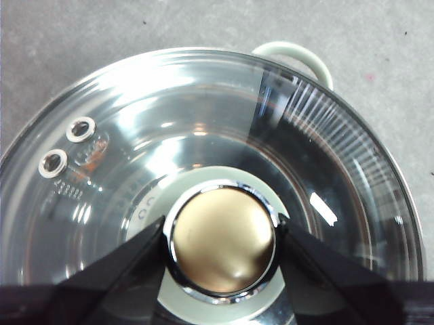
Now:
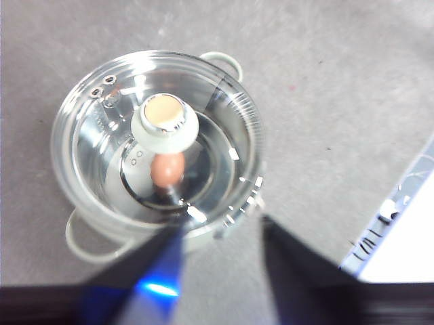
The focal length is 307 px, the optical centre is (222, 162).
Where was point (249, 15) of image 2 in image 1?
out of view
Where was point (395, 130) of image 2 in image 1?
out of view
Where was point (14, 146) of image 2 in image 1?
out of view
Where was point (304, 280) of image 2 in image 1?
on the gripper
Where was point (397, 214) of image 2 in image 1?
out of view
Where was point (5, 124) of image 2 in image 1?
out of view
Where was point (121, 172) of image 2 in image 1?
hidden
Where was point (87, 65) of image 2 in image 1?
[48, 62]
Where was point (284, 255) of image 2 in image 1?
on the gripper
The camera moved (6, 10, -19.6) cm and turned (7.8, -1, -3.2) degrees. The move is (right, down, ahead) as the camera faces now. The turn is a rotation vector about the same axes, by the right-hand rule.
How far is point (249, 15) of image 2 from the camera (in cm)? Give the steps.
In image 1: out of view, so can't triangulate
Estimated depth ≈ 64.1 cm
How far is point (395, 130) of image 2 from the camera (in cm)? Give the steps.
In image 1: out of view, so can't triangulate
Estimated depth ≈ 57.7 cm
